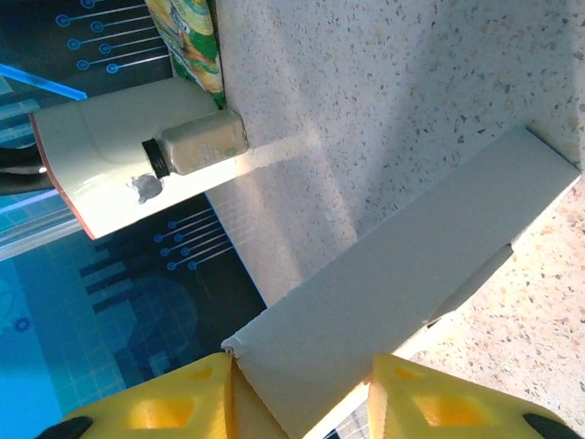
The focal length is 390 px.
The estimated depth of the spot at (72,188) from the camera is 42 cm.
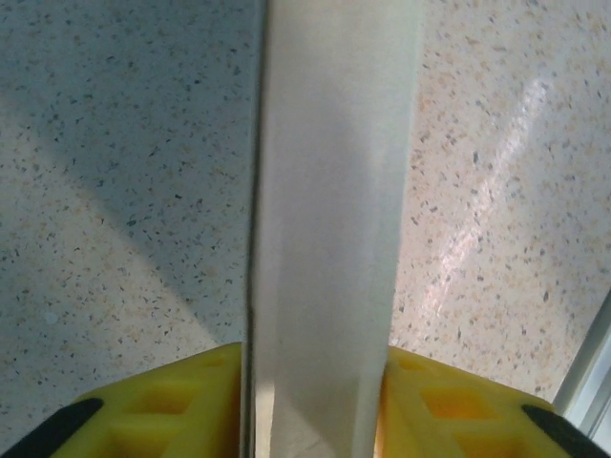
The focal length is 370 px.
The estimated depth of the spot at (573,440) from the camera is 5 cm.
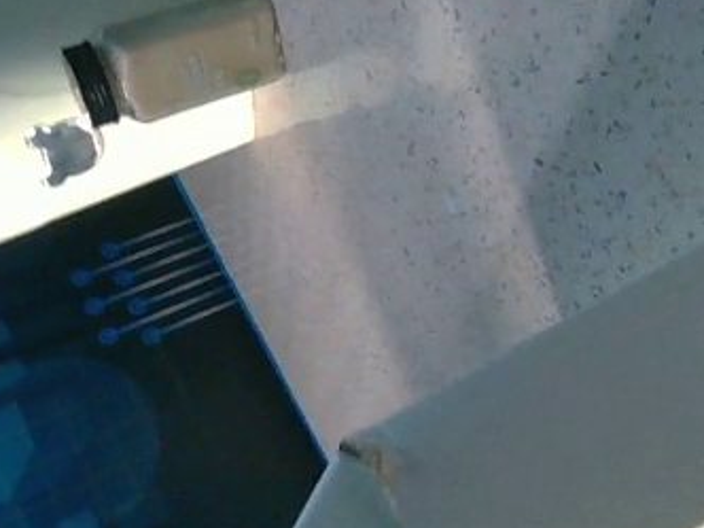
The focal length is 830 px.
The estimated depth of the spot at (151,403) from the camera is 82 cm.
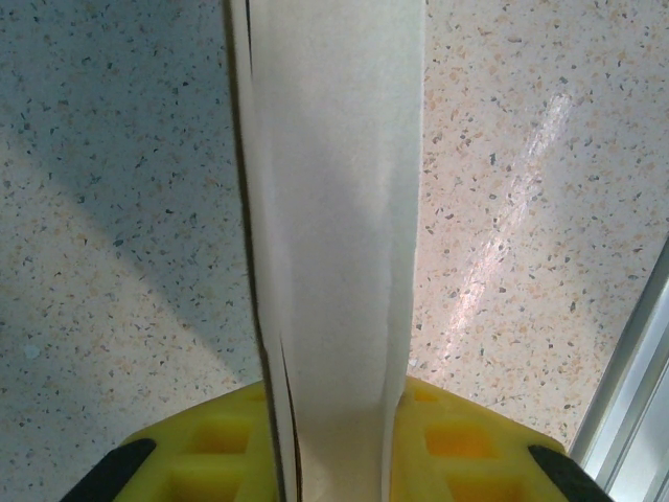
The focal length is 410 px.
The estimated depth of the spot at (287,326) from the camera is 7 cm.
